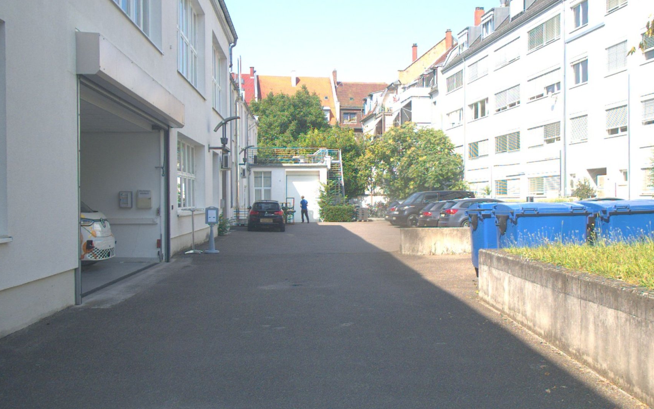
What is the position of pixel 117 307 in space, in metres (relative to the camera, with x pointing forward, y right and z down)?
(9.26, -3.15, 1.48)

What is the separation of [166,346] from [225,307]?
2470mm

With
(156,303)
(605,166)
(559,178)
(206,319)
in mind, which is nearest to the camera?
(206,319)

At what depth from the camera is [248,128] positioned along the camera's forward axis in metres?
44.5

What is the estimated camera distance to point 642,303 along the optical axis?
476 centimetres

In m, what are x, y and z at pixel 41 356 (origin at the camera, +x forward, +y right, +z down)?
(6.46, -2.99, 1.51)

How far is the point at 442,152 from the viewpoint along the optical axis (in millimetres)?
50774

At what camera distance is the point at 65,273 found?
827 cm

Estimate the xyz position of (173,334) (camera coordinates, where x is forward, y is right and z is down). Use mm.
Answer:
(7255, -1801, 1455)

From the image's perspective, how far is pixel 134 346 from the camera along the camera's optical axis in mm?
6729

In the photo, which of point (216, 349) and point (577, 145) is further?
point (577, 145)

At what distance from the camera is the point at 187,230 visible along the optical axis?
17.3 m

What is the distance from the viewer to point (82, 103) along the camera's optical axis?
10.2m

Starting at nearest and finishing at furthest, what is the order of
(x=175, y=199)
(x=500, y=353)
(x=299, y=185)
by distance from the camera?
(x=500, y=353), (x=175, y=199), (x=299, y=185)

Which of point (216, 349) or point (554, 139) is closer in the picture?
point (216, 349)

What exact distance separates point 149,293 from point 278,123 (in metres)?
63.4

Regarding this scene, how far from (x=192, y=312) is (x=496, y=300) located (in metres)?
4.23

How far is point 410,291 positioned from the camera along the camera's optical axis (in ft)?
33.2

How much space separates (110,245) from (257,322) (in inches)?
262

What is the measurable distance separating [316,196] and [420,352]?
39414 millimetres

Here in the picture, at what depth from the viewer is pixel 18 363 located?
618cm

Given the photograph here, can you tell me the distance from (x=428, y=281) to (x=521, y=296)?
4094 mm

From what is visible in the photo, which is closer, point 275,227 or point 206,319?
point 206,319
